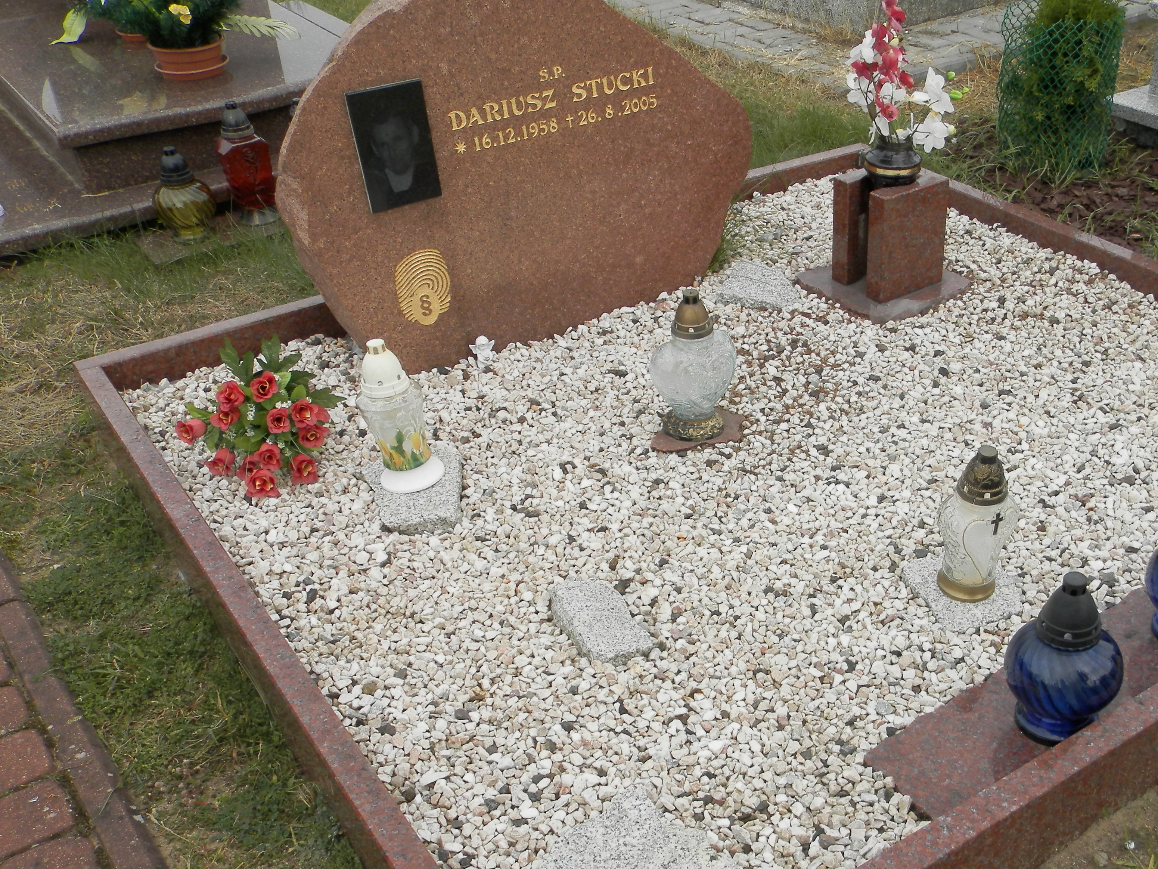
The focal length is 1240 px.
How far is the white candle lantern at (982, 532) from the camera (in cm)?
179.5
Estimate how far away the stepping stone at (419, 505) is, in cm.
214.2
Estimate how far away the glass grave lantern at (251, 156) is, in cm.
323.4
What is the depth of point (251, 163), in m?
3.163
